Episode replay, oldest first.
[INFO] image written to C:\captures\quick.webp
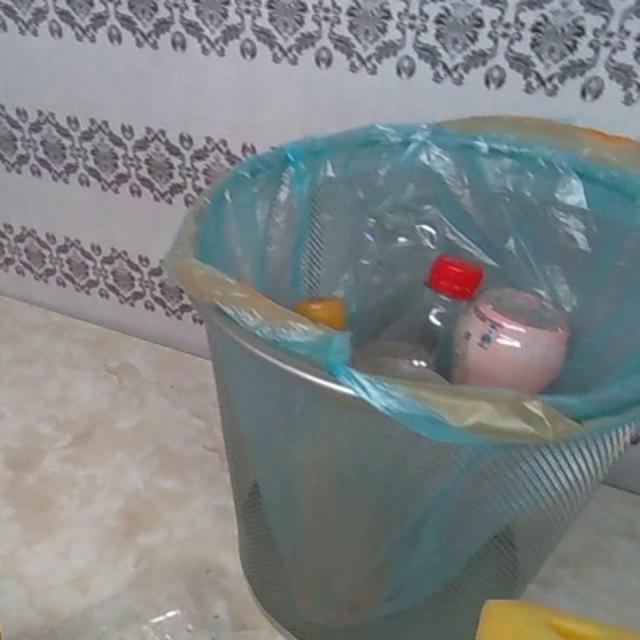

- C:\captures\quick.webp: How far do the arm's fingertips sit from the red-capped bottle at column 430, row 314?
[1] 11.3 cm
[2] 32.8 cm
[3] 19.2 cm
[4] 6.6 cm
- 2
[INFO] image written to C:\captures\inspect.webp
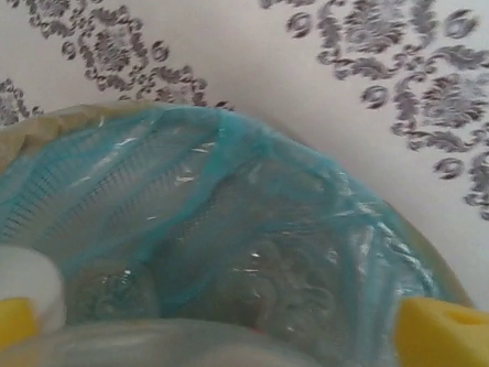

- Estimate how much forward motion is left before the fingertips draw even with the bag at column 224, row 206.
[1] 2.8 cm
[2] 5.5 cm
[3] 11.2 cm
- 3
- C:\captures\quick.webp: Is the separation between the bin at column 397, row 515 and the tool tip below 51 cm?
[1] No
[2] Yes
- 2
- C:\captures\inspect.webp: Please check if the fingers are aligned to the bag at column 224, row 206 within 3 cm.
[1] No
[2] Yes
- 1
